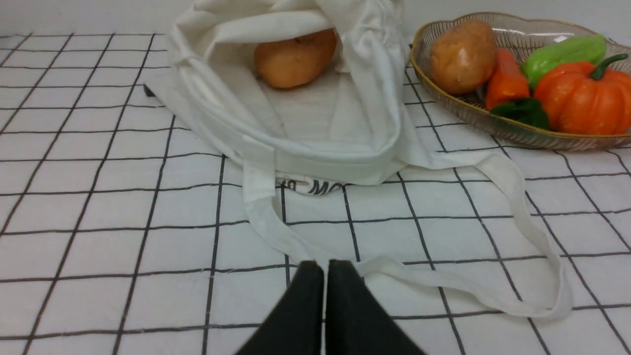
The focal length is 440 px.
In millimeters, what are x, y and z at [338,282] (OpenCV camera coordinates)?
(5, 23, 101)

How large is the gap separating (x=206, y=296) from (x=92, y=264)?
0.256ft

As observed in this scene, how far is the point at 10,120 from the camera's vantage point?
15.44 inches

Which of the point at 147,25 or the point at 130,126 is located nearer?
the point at 130,126

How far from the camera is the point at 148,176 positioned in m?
0.345

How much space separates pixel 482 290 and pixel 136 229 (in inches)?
9.04

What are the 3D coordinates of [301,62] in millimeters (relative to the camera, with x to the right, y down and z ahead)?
(-15, -113, 420)

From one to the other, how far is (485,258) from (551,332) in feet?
0.190

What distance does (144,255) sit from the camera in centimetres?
28.7

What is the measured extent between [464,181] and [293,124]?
155mm

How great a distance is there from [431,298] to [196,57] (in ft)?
0.806

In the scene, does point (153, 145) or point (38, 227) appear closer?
point (38, 227)

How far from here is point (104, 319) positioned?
0.253m

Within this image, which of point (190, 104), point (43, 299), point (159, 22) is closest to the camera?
point (43, 299)

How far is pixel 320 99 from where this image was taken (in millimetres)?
439

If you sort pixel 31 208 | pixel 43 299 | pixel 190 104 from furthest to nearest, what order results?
1. pixel 190 104
2. pixel 31 208
3. pixel 43 299

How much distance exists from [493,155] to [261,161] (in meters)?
0.186

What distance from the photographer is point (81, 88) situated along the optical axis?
0.435 metres

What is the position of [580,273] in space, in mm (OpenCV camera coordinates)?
(171, 59, 291)

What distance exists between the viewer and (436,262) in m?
0.293

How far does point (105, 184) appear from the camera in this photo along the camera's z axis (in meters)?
0.336

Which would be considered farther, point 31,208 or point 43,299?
point 31,208

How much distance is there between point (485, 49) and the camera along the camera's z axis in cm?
41.9
